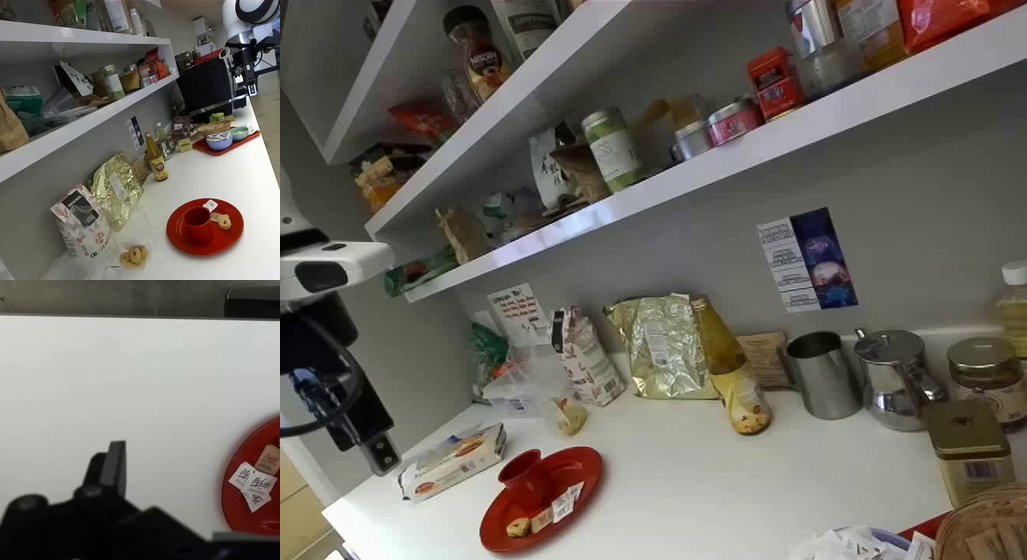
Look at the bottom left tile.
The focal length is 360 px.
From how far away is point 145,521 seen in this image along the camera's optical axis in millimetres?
94

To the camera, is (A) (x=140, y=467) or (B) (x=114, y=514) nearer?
(B) (x=114, y=514)

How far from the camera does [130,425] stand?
52.1 centimetres

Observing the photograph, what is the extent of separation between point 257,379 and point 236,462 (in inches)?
5.22

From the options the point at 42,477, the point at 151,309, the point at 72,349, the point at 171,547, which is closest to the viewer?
the point at 171,547

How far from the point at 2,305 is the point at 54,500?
0.86m

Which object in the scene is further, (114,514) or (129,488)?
(129,488)

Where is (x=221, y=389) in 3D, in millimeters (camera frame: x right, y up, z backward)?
(120, 45, -525)

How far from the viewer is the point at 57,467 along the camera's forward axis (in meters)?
0.53

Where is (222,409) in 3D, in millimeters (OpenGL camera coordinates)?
(124, 16, -535)

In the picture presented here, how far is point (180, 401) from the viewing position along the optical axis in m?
0.52

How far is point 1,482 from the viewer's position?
0.52m

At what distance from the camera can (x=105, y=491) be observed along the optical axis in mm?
115

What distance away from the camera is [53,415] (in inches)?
19.70

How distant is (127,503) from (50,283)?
1199mm

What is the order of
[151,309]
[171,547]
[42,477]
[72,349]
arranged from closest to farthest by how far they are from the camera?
[171,547], [72,349], [42,477], [151,309]

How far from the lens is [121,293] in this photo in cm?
121.3

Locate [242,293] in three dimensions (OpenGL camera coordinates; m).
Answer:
(0.328, 0.405, -1.133)

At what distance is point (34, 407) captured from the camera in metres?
0.49

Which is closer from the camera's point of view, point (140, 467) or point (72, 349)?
point (72, 349)

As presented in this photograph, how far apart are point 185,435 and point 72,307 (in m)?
0.83

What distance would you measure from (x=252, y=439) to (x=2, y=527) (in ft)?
1.64

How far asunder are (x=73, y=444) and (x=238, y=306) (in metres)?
0.82
